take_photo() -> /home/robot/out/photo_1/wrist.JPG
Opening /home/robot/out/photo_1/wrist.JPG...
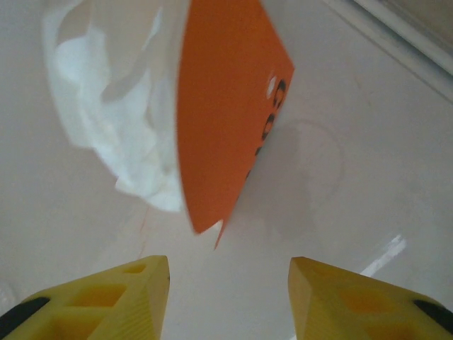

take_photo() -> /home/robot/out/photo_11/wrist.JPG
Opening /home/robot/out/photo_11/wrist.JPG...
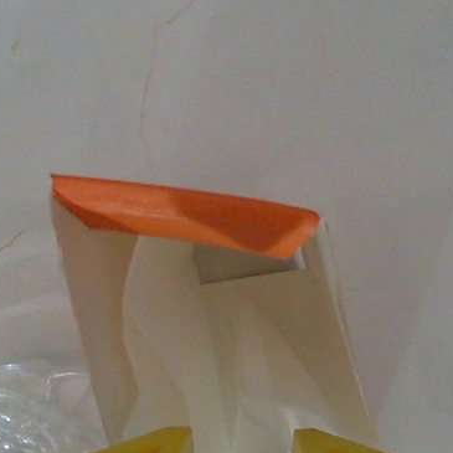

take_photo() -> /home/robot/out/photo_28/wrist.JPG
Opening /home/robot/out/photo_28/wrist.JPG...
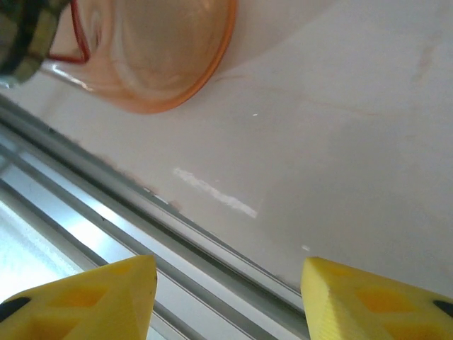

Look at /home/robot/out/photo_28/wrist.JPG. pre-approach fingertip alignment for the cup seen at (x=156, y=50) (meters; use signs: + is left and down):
[+0.04, -0.06]
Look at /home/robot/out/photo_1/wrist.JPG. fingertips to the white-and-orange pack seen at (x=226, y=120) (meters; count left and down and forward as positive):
[+0.00, -0.04, +0.04]
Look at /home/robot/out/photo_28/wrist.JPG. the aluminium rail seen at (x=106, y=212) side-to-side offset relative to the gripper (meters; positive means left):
+0.08
